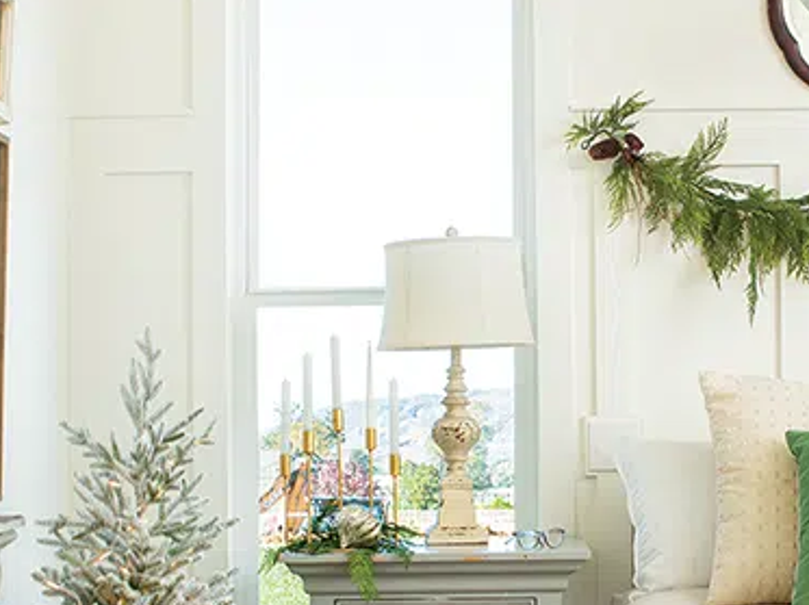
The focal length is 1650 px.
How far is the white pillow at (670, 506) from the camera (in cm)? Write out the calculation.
Edges: (663, 439), (670, 591)
Actual span ≈ 34.9 cm
Apparent span = √((670 − 663)² + (591 − 439)²) = 152 px
Distance = focal length × actual span / apparent span = 1650 × 34.9 / 152 = 378.8 cm
